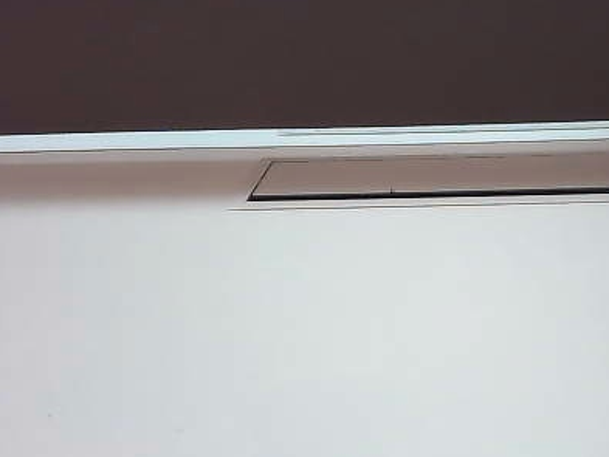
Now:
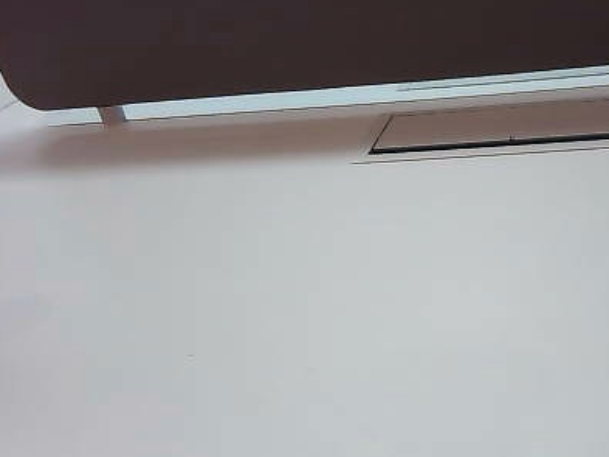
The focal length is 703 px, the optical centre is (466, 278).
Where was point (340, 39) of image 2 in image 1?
[220, 83]
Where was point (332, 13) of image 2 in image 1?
[213, 57]
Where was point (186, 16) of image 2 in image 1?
[54, 50]
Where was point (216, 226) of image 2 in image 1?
[82, 274]
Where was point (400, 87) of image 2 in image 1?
[280, 133]
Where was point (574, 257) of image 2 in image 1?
[451, 312]
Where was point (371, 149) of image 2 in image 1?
[249, 196]
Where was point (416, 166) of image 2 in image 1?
[297, 215]
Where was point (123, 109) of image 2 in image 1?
out of view
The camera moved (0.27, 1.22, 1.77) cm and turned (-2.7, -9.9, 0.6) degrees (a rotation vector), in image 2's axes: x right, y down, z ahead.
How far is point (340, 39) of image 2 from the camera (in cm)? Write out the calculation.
In image 1: (220, 83)
Lens distortion: small
With the camera's turn undone = (220, 83) rotated by (2.7, 9.9, -0.6) degrees = (345, 58)
Disparity in y = 58 − 39 = 19 px
Pixels from centre = 58 − 278 = -220 px
Depth = (focal length × move down − pixels from centre × move ahead) / disparity = (703 × 1.22 − (-220) × 1.77) / 19 = (857.66 − (-389.4)) / 19 = 1247.06 / 19 = 65.6 cm
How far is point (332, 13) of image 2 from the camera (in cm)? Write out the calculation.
In image 1: (213, 57)
Lens distortion: small
With the camera's turn undone = (213, 57) rotated by (2.7, 9.9, -0.6) degrees = (338, 33)
Disparity in y = 33 − 13 = 20 px
Pixels from centre = 33 − 278 = -245 px
Depth = (focal length × move down − pixels from centre × move ahead) / disparity = (703 × 1.22 − (-245) × 1.77) / 20 = (857.66 − (-433.65)) / 20 = 1291.31 / 20 = 64.6 cm
